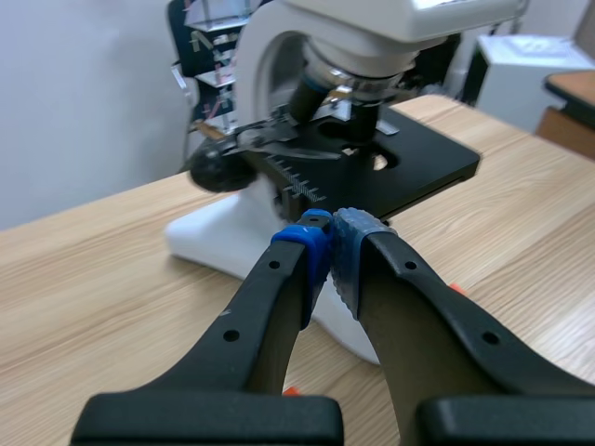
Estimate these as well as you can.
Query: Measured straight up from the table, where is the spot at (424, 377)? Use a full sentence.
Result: The spot at (424, 377) is 24.3 centimetres above the table.
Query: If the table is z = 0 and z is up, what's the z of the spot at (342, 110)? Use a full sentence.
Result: Relative to the table, the height of the spot at (342, 110) is 18.8 centimetres.
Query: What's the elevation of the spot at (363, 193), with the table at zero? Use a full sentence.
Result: Relative to the table, the height of the spot at (363, 193) is 18.3 centimetres.
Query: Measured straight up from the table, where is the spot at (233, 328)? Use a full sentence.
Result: Measured up from the table, the spot at (233, 328) is at 25.9 centimetres.
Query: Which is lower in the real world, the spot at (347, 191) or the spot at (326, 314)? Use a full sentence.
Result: The one that's lower is the spot at (326, 314).
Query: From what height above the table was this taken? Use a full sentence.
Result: The camera is 32.3 centimetres above the table.
